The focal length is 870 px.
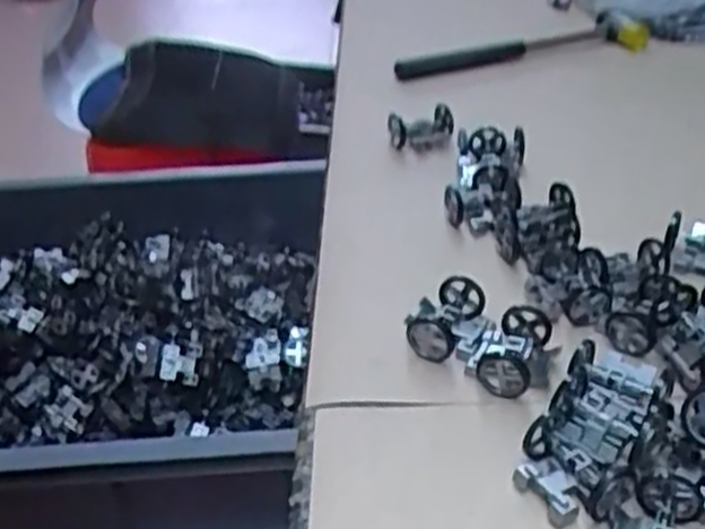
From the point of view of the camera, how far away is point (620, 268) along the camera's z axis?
1.684 ft

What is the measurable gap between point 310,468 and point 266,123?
2.976 ft

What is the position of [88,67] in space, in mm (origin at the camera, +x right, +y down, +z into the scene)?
(-439, -329, 1461)

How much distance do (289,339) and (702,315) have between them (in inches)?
15.18

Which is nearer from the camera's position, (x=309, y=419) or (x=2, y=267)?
(x=309, y=419)

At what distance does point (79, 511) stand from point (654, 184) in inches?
28.94

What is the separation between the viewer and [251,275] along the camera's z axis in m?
0.844

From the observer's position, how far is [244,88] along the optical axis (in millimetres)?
1308

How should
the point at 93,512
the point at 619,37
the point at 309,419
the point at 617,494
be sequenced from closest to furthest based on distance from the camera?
the point at 617,494 < the point at 309,419 < the point at 93,512 < the point at 619,37

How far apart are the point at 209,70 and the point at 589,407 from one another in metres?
1.060

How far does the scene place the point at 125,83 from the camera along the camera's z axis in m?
1.417

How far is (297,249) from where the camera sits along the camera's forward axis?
36.30 inches

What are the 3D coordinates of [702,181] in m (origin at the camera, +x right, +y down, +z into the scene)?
(0.418, -0.099, 1.030)

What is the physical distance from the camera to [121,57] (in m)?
1.453

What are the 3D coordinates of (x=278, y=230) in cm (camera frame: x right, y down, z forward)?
(-8.0, -3.7, 94.0)

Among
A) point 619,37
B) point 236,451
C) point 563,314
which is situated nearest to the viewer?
point 563,314

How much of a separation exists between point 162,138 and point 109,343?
0.573 metres

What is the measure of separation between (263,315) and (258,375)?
5.5 centimetres

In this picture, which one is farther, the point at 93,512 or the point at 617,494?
the point at 93,512

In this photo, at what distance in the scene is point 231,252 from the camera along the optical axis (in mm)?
941

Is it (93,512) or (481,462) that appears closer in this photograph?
(481,462)

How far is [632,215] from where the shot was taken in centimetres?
111.8

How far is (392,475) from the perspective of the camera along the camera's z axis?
0.416 m
